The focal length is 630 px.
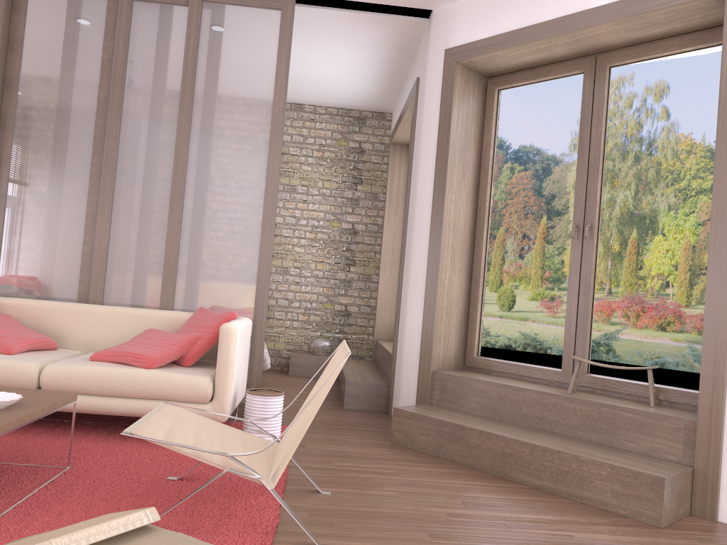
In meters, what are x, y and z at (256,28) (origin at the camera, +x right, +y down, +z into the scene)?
(-0.82, -1.87, 4.83)

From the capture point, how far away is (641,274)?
394 cm

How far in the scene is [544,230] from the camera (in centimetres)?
445

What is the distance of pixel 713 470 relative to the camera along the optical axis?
3.20 metres

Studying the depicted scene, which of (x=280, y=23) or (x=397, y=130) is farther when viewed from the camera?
(x=397, y=130)

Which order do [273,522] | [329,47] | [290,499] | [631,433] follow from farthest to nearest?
[329,47] > [631,433] > [290,499] > [273,522]

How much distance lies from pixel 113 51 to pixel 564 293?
3.81 metres

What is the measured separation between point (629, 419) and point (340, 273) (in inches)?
179

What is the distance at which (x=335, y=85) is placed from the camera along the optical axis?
22.6ft

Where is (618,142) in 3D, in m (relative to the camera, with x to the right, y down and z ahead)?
(1.67, -0.85, 4.12)

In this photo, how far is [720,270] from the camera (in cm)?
325

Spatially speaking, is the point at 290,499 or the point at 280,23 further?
the point at 280,23

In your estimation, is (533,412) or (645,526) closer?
(645,526)

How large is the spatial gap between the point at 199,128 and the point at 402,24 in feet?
6.19

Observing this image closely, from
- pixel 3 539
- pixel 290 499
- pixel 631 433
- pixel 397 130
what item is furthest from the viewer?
pixel 397 130

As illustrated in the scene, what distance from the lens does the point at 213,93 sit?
479 centimetres

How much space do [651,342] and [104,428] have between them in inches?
135

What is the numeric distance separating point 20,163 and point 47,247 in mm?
670

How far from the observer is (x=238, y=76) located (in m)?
4.81

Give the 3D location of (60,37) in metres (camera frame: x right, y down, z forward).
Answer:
(-2.32, -1.80, 4.82)

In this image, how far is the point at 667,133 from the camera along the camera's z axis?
153 inches

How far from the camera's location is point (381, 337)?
23.7 ft

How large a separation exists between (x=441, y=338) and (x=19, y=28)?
13.0 feet
